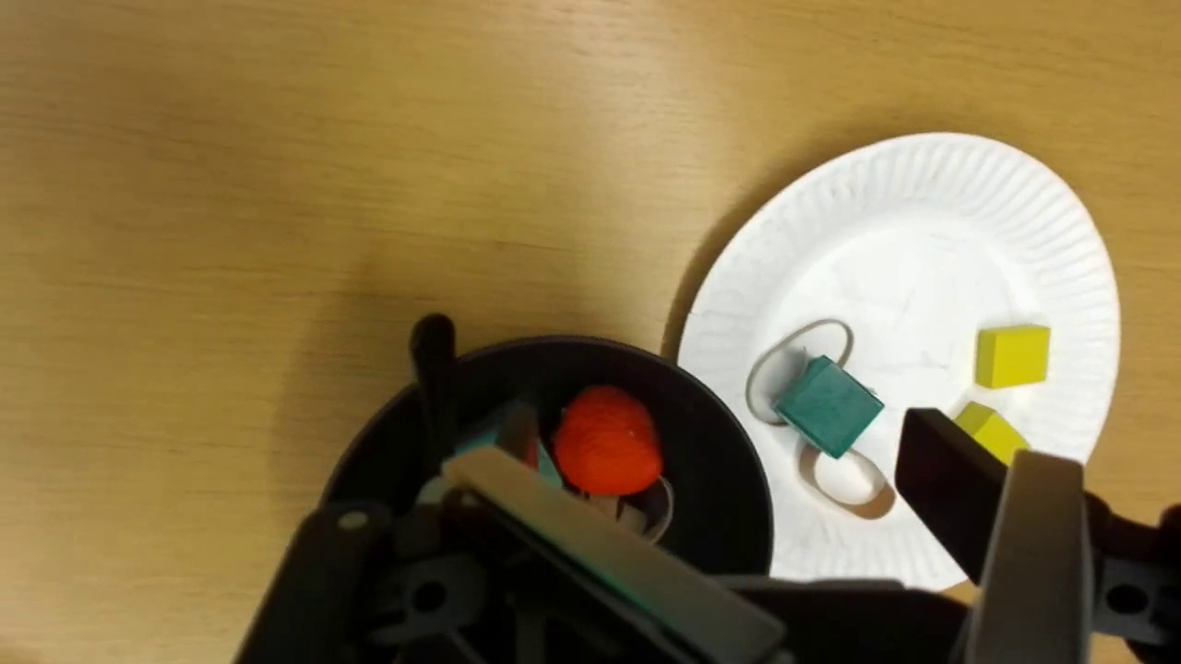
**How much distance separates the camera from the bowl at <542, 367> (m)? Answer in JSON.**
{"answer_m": 0.267}

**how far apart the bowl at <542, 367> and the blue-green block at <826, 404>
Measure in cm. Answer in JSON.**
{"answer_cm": 12.4}

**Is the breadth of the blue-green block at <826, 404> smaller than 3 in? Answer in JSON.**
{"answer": true}

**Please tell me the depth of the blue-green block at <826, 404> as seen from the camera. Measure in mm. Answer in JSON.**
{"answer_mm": 291}

